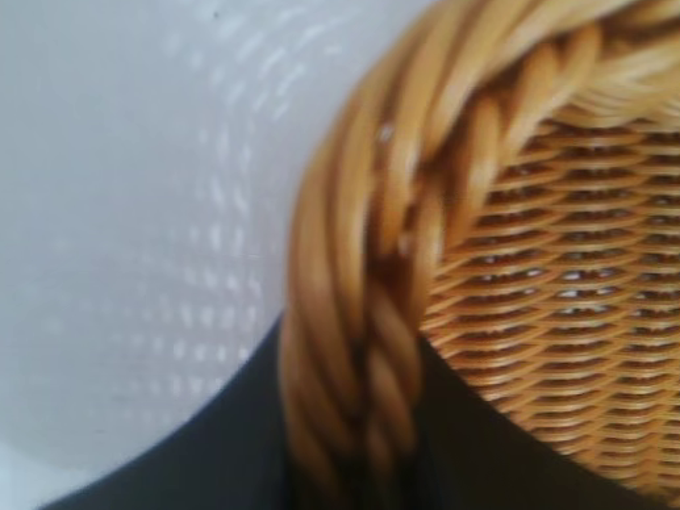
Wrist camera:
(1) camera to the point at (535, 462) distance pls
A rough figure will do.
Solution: around 7 cm
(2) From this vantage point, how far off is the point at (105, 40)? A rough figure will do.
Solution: around 13 cm
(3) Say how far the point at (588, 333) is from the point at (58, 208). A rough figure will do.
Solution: around 12 cm
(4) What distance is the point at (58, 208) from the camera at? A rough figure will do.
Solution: around 15 cm
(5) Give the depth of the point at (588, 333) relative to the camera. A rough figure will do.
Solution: around 16 cm
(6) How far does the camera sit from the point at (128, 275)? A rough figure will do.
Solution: around 16 cm
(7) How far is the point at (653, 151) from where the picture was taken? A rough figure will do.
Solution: around 14 cm
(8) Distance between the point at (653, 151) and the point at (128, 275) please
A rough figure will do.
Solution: around 12 cm
